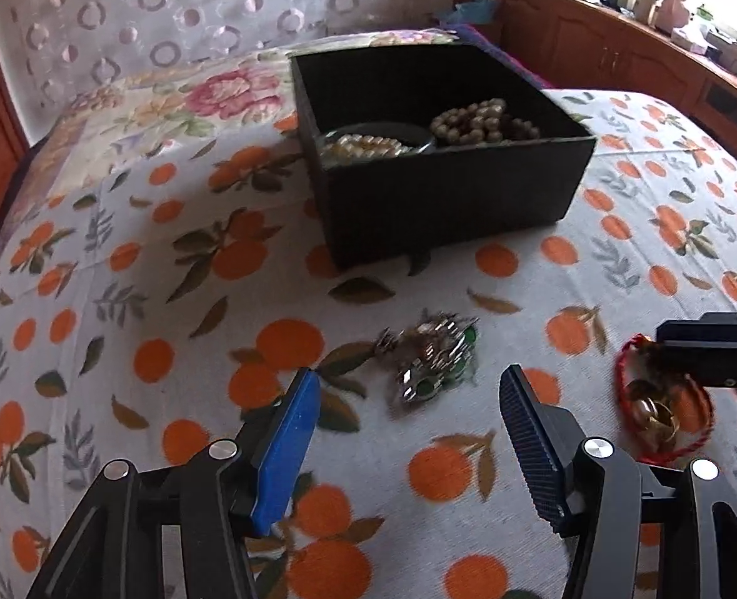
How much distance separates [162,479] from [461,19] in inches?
75.31

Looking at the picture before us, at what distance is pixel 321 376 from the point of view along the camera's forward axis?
0.14 meters

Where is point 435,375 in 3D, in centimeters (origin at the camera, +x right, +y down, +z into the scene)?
(2.5, 2.9, 14.2)

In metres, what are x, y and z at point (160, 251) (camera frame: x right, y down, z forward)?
(-0.111, -0.023, 0.182)

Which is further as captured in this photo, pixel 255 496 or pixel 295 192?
pixel 295 192

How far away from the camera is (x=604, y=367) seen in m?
0.14

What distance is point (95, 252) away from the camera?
0.18 m

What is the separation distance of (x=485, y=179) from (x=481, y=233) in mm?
36

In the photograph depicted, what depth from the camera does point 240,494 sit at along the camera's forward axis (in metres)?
0.07

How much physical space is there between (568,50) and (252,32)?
1486 mm

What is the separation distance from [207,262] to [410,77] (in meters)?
0.17

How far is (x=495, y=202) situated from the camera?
161mm

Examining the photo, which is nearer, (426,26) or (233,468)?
(233,468)

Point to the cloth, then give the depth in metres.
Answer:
(162,352), 0.149 metres

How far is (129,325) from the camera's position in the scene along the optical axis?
15.7cm

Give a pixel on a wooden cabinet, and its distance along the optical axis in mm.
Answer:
[631, 40], 891 mm

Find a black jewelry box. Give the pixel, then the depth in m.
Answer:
(443,159), 0.133 m

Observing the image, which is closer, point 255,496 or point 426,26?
point 255,496

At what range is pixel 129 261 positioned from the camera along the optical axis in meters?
0.18

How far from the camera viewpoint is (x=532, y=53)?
1369 mm
